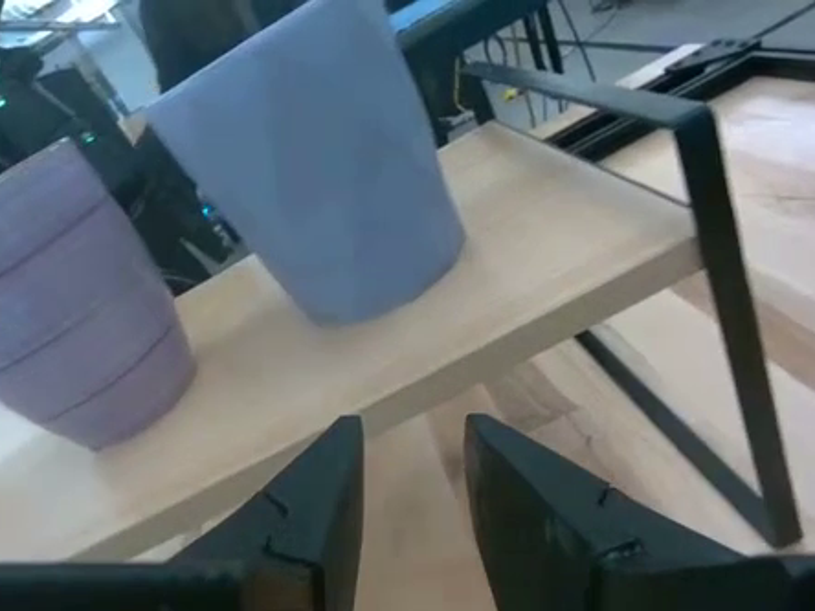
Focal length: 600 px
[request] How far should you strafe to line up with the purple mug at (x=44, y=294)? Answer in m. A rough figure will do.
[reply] left 0.12
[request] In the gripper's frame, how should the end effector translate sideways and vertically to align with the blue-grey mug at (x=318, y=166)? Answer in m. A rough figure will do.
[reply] left 0.02, then up 0.04
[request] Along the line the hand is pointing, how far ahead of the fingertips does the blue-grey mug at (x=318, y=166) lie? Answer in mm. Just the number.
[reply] 96
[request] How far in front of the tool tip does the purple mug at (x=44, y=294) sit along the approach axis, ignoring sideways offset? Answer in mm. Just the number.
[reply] 97
